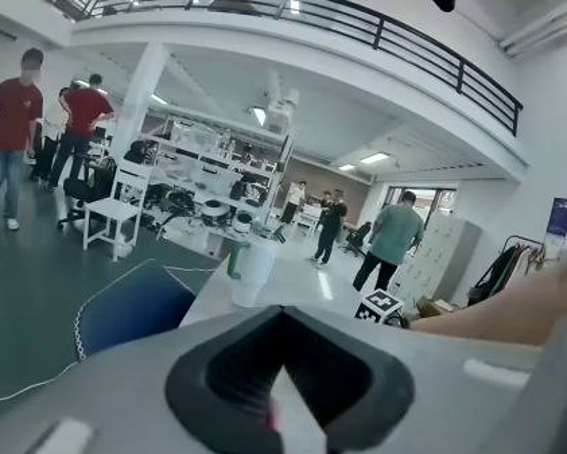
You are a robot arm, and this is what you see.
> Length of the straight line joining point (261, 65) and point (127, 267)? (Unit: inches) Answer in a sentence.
Point (261, 65) and point (127, 267) are 99.2 inches apart.
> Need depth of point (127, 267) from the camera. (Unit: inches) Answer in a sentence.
Point (127, 267) sits 60.0 inches from the camera.
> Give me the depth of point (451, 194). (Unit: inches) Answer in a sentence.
Point (451, 194) sits 140.8 inches from the camera.
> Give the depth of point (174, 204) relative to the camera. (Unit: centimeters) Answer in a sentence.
The range from the camera to point (174, 204) is 219.0 centimeters.
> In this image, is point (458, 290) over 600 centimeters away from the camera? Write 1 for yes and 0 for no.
0
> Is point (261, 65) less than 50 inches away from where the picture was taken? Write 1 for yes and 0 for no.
0
